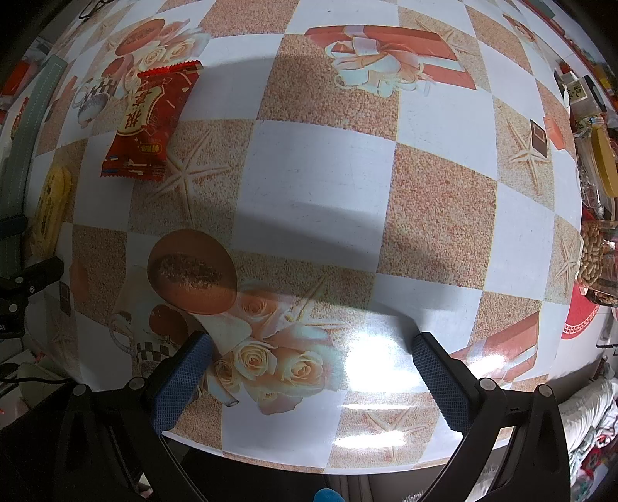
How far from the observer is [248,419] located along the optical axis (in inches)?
5.38

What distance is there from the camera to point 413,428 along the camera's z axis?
0.452 feet

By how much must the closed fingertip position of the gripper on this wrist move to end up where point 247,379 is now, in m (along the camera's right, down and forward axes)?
(-0.040, 0.035, 0.003)

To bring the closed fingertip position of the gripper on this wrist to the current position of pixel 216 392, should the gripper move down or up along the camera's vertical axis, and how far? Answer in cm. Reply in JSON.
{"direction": "down", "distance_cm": 4.9}

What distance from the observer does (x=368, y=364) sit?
5.16 inches

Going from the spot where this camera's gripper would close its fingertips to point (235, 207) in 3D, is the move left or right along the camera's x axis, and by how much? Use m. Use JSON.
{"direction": "left", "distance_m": 0.041}

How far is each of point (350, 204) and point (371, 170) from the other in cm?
2.2

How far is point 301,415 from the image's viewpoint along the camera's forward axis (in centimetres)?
13.6

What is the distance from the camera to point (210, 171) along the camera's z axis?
0.389ft

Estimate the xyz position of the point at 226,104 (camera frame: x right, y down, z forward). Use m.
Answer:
(-0.050, -0.095, 0.113)

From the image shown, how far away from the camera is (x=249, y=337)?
12.9cm

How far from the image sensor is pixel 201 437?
14.0cm

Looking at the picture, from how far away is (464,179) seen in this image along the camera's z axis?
0.12m

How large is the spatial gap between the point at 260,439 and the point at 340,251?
0.15 metres

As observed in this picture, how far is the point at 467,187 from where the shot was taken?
11.8 cm

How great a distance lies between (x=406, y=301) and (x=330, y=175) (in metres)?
0.08

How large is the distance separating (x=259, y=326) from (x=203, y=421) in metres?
0.10

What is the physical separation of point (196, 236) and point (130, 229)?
0.05m

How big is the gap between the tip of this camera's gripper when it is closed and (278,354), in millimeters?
25

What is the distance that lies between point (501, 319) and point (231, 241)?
18.7 cm

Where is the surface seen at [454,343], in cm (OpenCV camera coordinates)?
(9.4, 5.2, 13.0)

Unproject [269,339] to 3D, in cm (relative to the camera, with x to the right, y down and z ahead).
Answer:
(-2.3, 4.2, 13.0)
